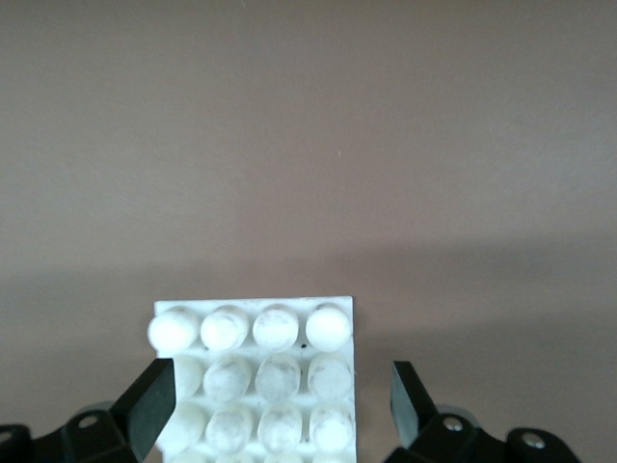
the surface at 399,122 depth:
23.7 centimeters
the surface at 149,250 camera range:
24.6 centimeters
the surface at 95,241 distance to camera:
24.7 centimeters
